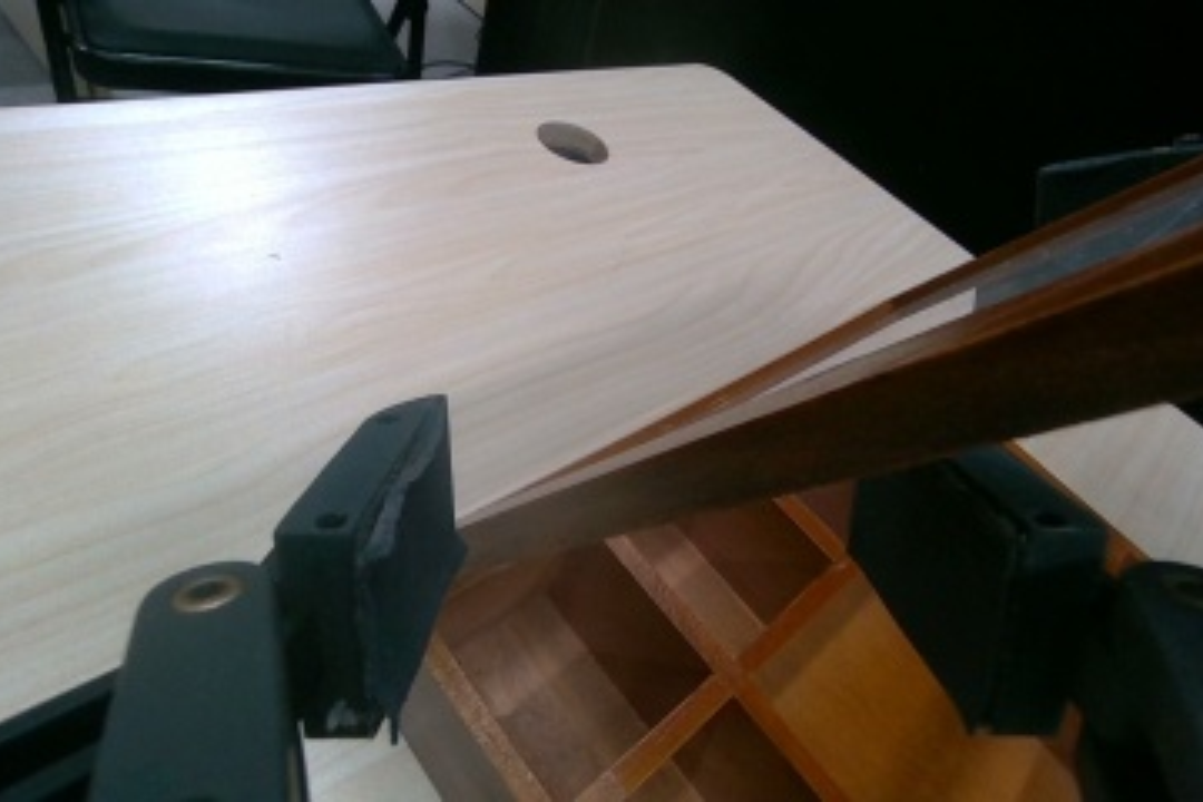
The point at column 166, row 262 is 0.0 cm above the table.
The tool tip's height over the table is 14.4 cm.
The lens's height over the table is 22.5 cm.
